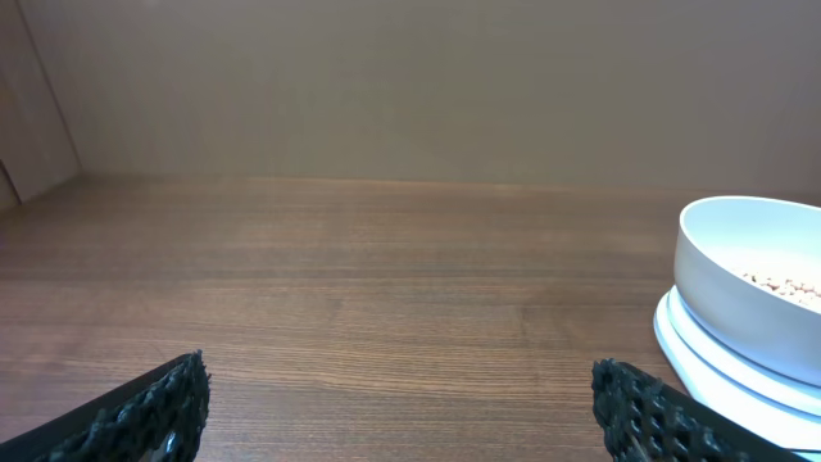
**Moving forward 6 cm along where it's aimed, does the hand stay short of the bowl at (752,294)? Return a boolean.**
true

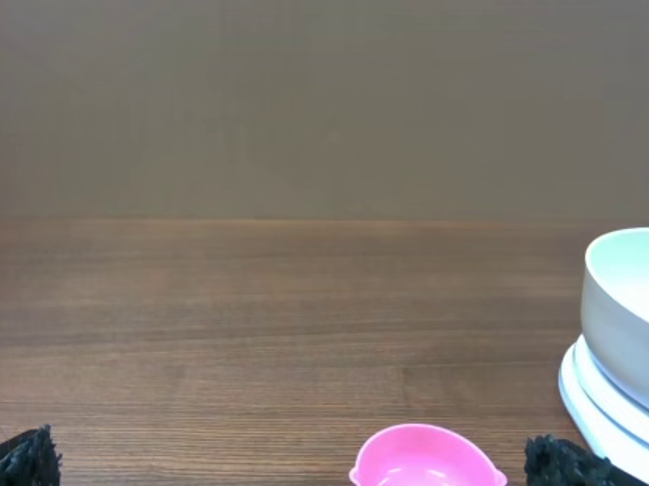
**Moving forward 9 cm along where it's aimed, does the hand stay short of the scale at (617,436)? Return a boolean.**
true

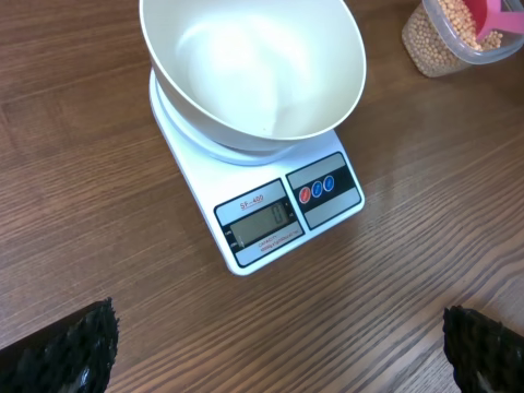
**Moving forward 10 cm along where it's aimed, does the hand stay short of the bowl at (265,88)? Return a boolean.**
true

